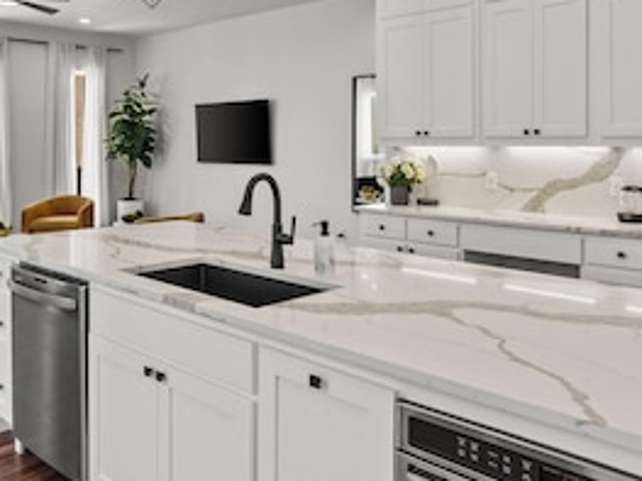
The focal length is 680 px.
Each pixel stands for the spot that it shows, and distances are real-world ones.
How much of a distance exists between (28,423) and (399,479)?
1.88 meters

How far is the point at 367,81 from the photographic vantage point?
656cm

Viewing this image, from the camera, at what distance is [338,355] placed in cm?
163

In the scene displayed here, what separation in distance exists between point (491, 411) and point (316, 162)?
5.78 meters

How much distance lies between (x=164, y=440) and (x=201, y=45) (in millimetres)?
6841

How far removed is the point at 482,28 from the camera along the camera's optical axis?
4.20 meters

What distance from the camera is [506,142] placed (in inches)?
167

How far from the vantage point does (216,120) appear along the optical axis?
797 centimetres

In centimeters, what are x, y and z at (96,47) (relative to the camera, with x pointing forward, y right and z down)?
(862, -307, -262)

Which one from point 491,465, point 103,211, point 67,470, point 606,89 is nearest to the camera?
point 491,465

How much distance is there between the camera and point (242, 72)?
7741mm

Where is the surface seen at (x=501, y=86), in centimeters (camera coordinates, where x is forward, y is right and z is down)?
(419, 107, -96)

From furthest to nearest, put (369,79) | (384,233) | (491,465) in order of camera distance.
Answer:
(369,79) > (384,233) > (491,465)

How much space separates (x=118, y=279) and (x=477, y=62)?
2874mm

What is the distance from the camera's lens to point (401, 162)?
15.9ft

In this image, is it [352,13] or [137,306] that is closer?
[137,306]

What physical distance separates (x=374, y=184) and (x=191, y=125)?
3.14 m

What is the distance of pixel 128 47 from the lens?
356 inches

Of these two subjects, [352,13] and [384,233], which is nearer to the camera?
[384,233]

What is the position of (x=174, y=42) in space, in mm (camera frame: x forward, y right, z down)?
(8553, -1962, -2638)

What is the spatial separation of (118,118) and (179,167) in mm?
1036

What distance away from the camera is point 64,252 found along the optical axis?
273cm

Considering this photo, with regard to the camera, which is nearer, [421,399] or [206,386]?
[421,399]
